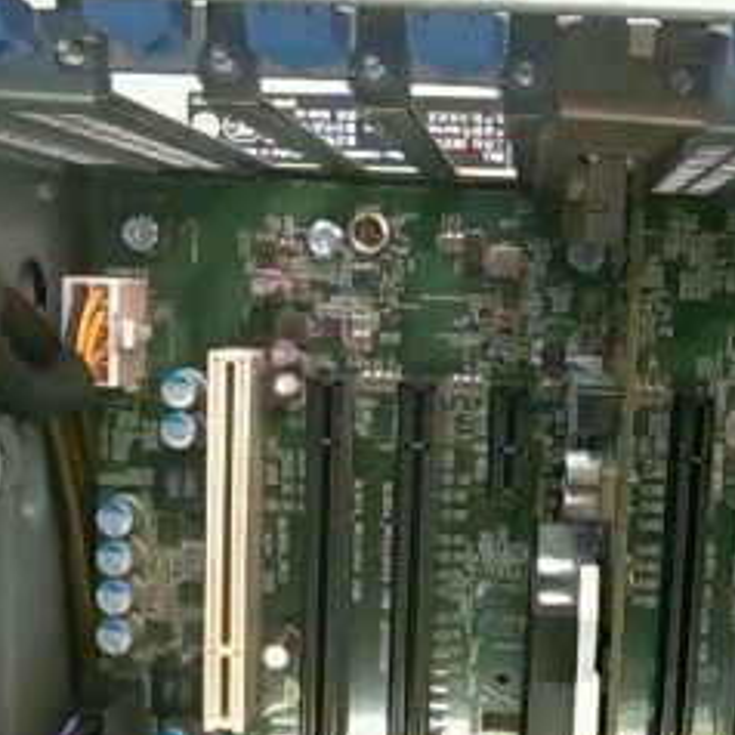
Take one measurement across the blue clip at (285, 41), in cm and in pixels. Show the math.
True size ≈ 1.3 cm
Opposite edges: (248, 41), (350, 41)
Size in the image = 350 − 248 = 102 px
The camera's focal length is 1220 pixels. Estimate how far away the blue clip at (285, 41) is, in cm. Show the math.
Distance = focal length × true size ÷ size in the image = 1220 × 1.3 ÷ 102 = 15.5 cm
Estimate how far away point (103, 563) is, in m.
0.275
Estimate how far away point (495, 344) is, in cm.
27.7
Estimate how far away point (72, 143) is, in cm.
21.4
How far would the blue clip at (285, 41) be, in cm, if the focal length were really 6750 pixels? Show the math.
Distance = focal length × true size ÷ size in the image = 6750 × 1.3 ÷ 102 = 86.0 cm
